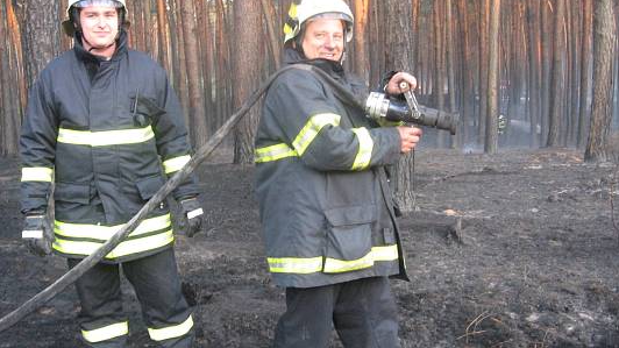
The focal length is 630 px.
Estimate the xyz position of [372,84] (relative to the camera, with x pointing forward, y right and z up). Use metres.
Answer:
(20.91, 2.12, 2.99)

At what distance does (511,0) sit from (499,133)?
460 centimetres

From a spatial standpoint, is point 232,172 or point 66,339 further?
point 232,172

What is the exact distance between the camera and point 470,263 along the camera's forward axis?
505 centimetres

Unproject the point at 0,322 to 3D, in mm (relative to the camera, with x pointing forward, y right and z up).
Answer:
(2847, -1396, -673)

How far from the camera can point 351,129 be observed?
2416mm

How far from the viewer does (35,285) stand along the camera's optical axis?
16.3 feet

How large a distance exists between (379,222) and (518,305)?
1977mm

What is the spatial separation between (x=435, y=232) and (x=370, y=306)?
135 inches

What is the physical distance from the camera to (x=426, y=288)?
177 inches

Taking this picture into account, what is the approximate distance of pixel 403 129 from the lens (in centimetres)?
252

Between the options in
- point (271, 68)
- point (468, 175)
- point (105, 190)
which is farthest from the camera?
point (271, 68)

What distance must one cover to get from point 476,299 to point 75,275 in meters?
2.59

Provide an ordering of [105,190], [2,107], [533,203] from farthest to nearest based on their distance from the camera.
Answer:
[2,107], [533,203], [105,190]

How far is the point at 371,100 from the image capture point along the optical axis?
8.38 ft

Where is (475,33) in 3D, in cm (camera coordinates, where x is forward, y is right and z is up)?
(2231, 592, 503)

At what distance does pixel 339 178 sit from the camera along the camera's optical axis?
2426 mm

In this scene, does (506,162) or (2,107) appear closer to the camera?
(506,162)

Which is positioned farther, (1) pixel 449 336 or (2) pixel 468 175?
(2) pixel 468 175

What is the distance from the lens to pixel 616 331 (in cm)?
369

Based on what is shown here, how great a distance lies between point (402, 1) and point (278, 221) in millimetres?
4503

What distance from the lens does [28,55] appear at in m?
5.00

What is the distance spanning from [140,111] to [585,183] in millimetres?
7061
